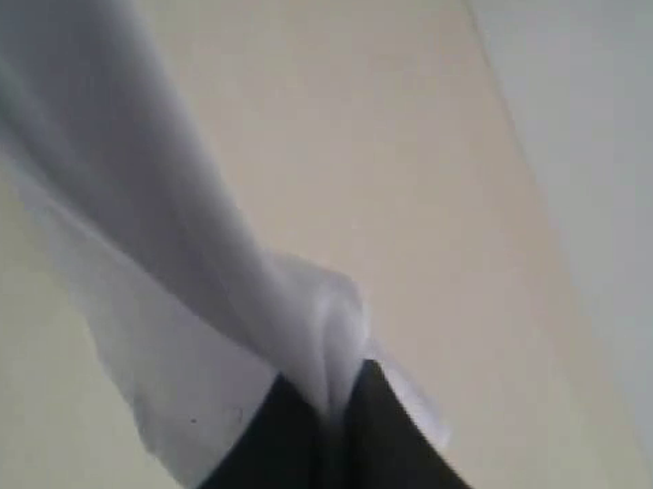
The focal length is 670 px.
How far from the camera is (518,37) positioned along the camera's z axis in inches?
19.53

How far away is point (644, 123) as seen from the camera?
43.4 cm

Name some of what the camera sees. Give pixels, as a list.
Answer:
- white T-shirt [141, 210]

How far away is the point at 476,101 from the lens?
1.738 feet

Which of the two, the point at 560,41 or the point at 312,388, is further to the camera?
the point at 560,41

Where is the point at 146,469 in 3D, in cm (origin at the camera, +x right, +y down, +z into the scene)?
(-10.7, 13.3, 40.6)

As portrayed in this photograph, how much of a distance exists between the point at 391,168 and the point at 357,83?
0.066 meters

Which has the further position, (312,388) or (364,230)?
(364,230)

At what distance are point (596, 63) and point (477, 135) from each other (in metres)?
0.107

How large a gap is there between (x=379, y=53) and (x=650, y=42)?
0.181m

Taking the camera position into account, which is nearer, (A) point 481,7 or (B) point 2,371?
(B) point 2,371

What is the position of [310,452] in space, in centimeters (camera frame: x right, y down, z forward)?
(-0.2, 2.7, 8.9)

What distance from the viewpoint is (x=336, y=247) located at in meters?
0.468

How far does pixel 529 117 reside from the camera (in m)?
0.520

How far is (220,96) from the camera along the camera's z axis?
0.438 metres

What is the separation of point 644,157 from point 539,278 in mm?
137

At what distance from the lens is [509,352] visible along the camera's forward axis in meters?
0.527

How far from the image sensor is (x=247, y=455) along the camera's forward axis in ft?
0.279
